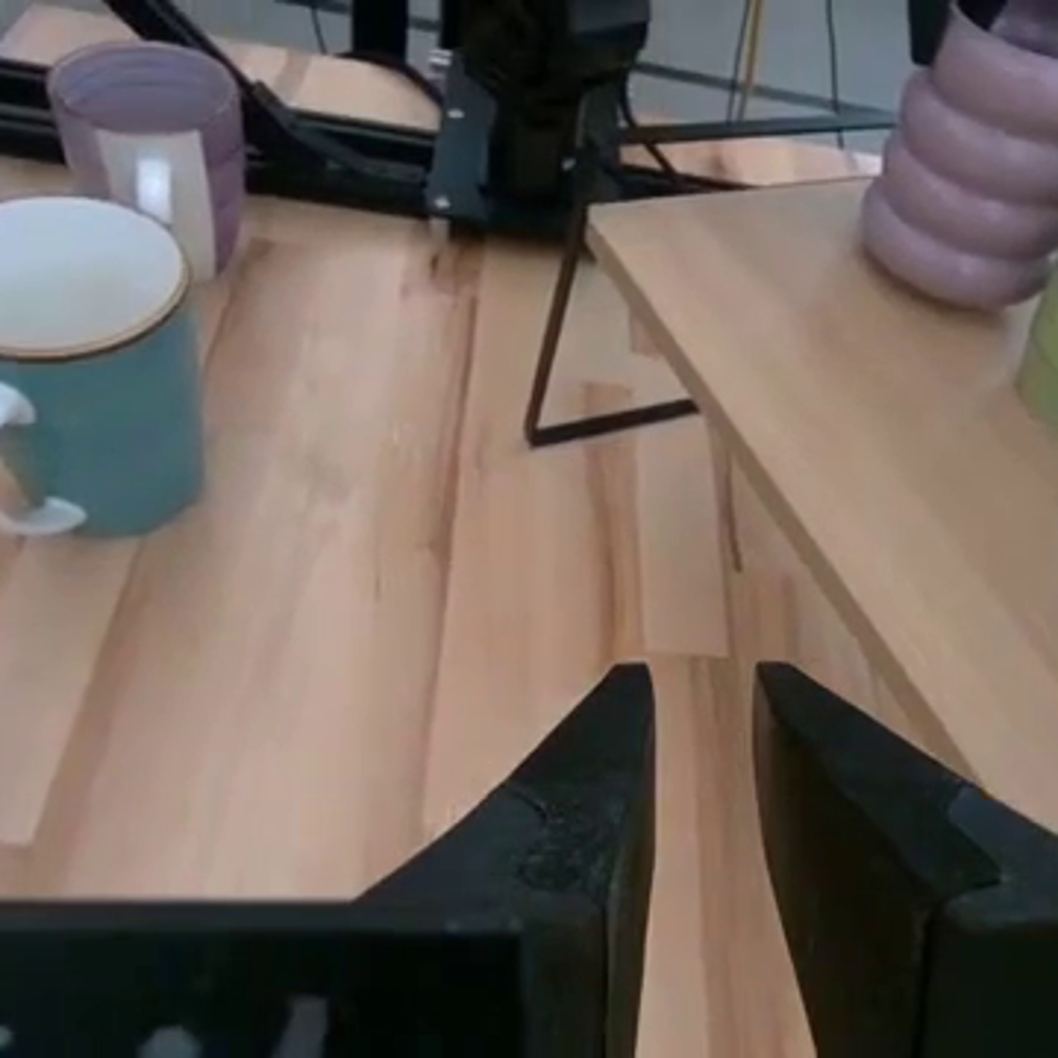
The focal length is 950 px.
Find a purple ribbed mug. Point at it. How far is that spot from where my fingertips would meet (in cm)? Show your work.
Where the fingertips would meet: at (712, 696), depth ≈ 10.9 cm
Purple ribbed mug: at (148, 107), depth ≈ 46.4 cm
Forward = object depth - fingertip depth = 46.4 - 10.9 = 35.5 cm
Right of the fingertips ≈ -24.2 cm
Down from the fingertips ≈ -22.8 cm
Total distance = √(forward² + right² + down²) = √(35.5² + (-24.2)² + (-22.8)²) = 48.6 cm
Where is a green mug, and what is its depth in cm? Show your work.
Pixel: (51, 280)
Edge pixels: (40, 197), (75, 530)
Size in pixels = √((75 - 40)² + (530 - 197)²) = 335 px
Real size ≈ 13.4 cm
Depth = focal length · real size / size in pixels = 950 · 13.4 / 335 = 38.0 cm
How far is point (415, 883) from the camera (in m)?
0.060
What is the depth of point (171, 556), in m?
0.426
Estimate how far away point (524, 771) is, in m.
0.077
